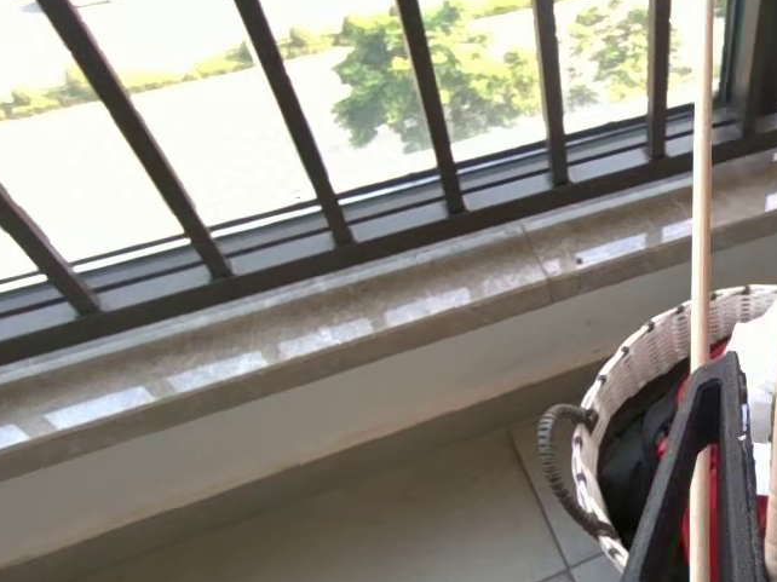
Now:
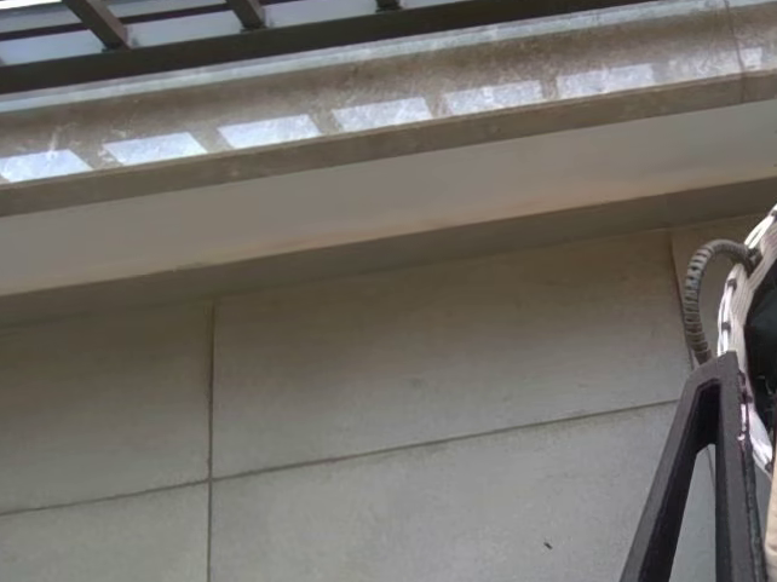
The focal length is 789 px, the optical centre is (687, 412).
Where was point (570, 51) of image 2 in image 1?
[395, 287]
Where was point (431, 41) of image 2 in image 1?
[264, 300]
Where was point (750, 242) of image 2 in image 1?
[586, 404]
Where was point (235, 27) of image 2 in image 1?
[69, 316]
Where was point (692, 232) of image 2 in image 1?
[530, 426]
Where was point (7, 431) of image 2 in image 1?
out of view
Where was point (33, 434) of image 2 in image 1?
out of view
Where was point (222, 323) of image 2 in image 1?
out of view
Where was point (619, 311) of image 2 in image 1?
[477, 509]
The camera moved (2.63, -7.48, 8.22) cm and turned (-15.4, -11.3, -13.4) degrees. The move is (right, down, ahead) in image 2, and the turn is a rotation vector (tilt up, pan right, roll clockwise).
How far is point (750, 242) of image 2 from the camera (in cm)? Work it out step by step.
Same point in image 1: (586, 404)
Lens distortion: small
Corrected for the turn = (586, 404) rotated by (15.4, 11.3, 13.4) degrees = (771, 182)
Parallax in y = 182 - 242 = -60 px
Pixels from centre = 182 - 412 = -230 px
Depth = (focal length * move down - pixels from centre * move ahead) / parallax = (789 * (-7.48) - (-230) * 8.22) / (-60) = (-5901.72 - (-1890.6)) / (-60) = -4011.12 / (-60) = 66.9 cm
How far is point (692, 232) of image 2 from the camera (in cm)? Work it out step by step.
Same point in image 1: (530, 426)
Lens distortion: small
Corrected for the turn = (530, 426) rotated by (15.4, 11.3, 13.4) degrees = (711, 193)
Parallax in y = 193 - 232 = -39 px
Pixels from centre = 193 - 412 = -219 px
Depth = (focal length * move down - pixels from centre * move ahead) / parallax = (789 * (-7.48) - (-219) * 8.22) / (-39) = (-5901.72 - (-1800.18)) / (-39) = -4101.54 / (-39) = 105.2 cm
